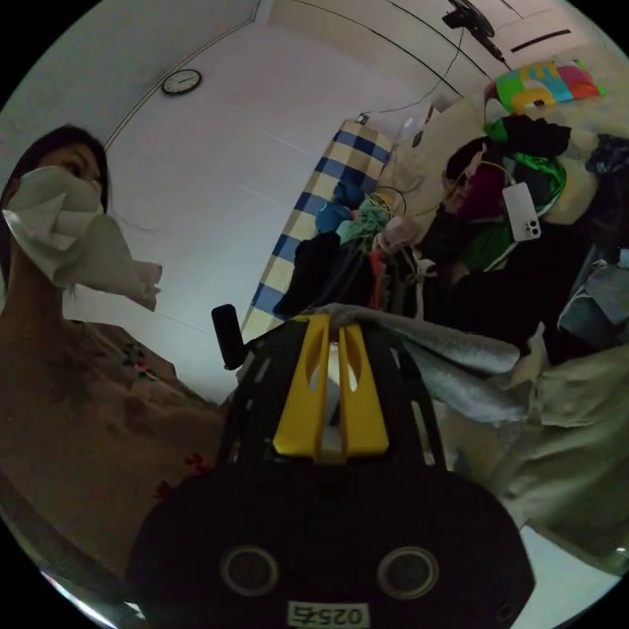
Euclidean distance pixel (239, 285) to pixel (338, 122) (cm) ... 134.6
pixel (338, 122) depth estimate (cm) ... 123.2
pixel (348, 197) depth estimate (cm) ... 99.9
3D distance between pixel (321, 191) and pixel (348, 197) (cm) ... 23.3
